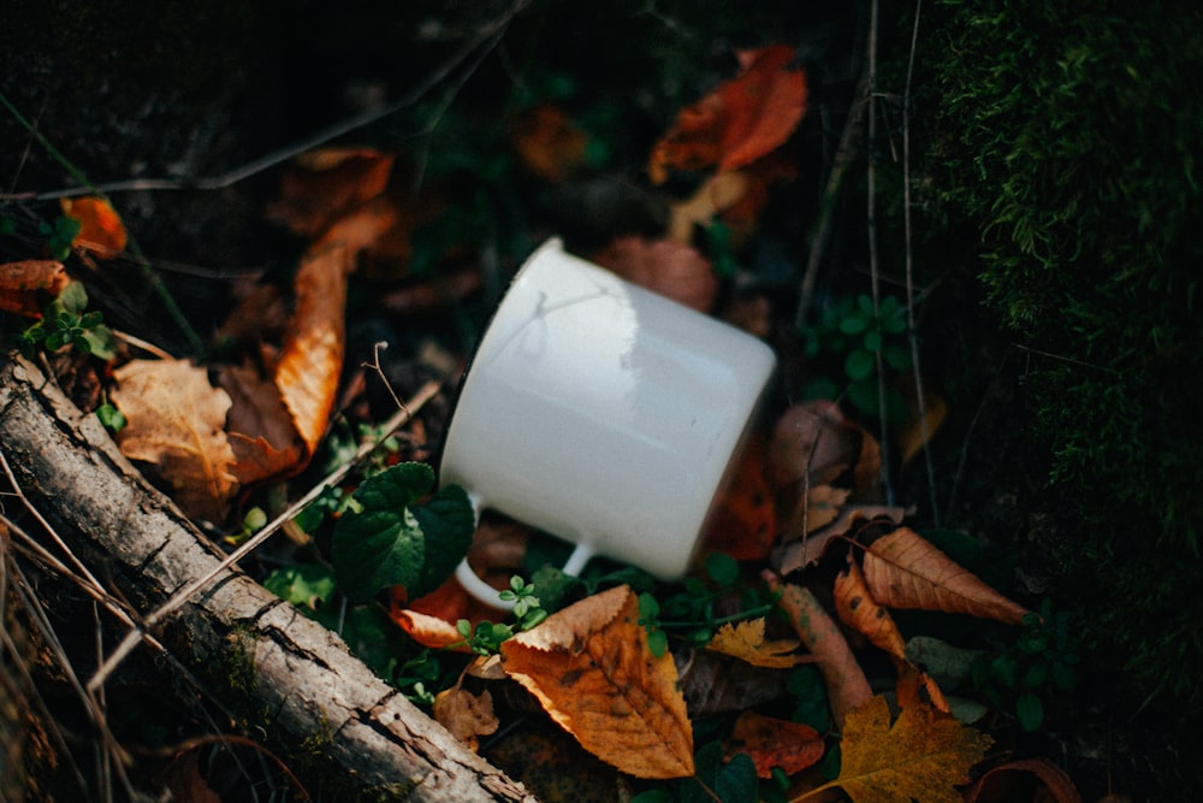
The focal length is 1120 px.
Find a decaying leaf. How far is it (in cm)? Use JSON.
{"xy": [606, 685], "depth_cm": 29.2}
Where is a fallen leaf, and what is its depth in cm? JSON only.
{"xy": [314, 343], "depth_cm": 33.7}
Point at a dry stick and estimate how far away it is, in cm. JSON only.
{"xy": [256, 538], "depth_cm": 29.4}
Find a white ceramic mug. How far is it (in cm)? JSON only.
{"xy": [602, 417], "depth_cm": 28.7}
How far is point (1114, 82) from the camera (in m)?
0.252
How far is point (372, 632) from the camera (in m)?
0.311
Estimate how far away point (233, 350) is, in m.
0.350
